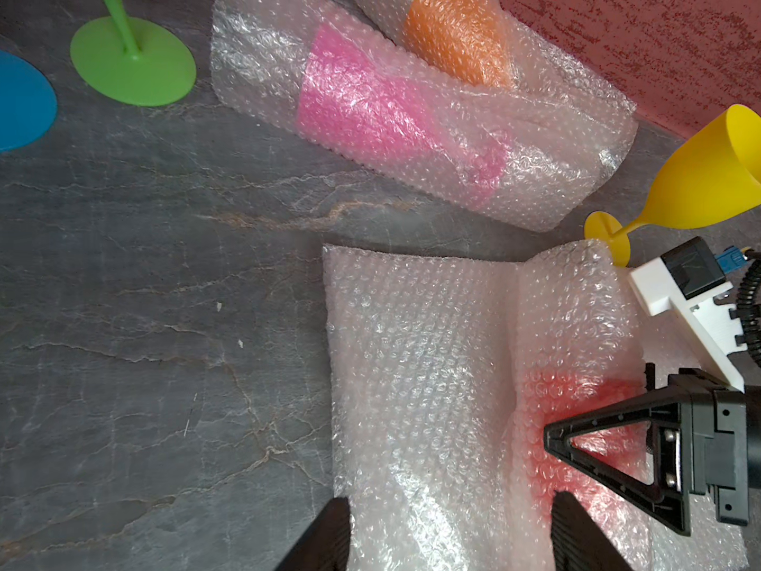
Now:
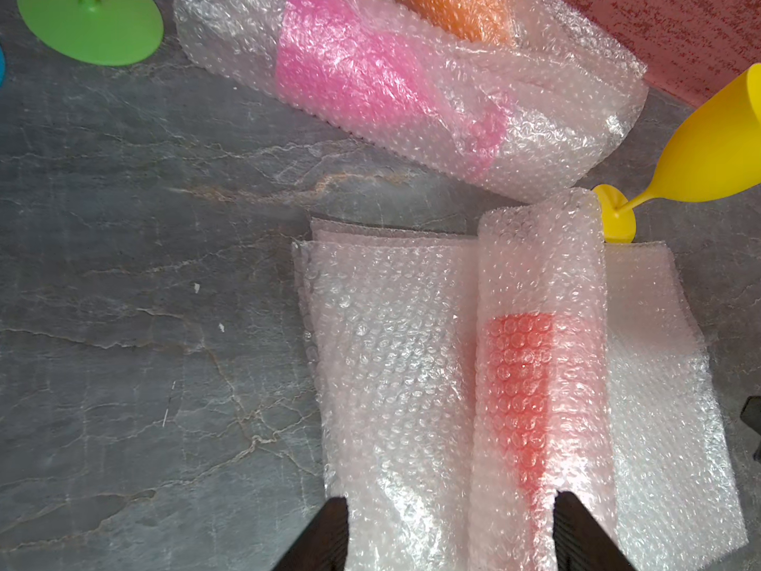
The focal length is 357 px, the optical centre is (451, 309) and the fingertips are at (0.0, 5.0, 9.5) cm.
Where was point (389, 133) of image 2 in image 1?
[398, 165]
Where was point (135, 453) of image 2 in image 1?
[157, 460]
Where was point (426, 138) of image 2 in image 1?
[432, 170]
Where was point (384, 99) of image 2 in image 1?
[395, 136]
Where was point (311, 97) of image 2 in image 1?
[328, 133]
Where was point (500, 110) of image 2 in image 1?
[500, 146]
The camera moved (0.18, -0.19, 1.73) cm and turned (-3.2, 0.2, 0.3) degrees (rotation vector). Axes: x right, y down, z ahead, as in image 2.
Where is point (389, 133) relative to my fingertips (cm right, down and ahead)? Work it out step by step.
In image 1: (398, 165)
Lens distortion: small, but non-square pixels can throw off triangulation
Depth ≈ 27.9 cm
Right of the camera ≈ -4.8 cm
Down from the camera ≈ -12.9 cm
From the fingertips = (right, down, depth) − fingertips = (-4.8, -12.9, 27.9) − (0.0, 5.0, 9.5) = (-4.8, -17.9, 18.4) cm
Between the fingers? no
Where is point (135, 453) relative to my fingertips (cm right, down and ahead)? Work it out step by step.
In image 1: (157, 460)
Lens distortion: small
With the camera's turn undone = (157, 460) rotated by (3.2, -0.2, -0.3) degrees = (162, 439)
Shift in x = 162 − 135 = 27 px
Pixels from centre = 162 − 451 = -289 px
Depth = (focal length × move right − pixels from centre × move ahead) ÷ shift = (357 × 0.18 − (-289) × 1.73) ÷ 27 = (64.26 − (-499.97)) ÷ 27 = 564.23 ÷ 27 = 20.9 cm
Right of the camera ≈ -18.6 cm
Down from the camera ≈ 7.9 cm
From the fingertips = (right, down, depth) − fingertips = (-18.6, 7.9, 20.9) − (0.0, 5.0, 9.5) = (-18.6, 2.9, 11.4) cm
Between the fingers? no
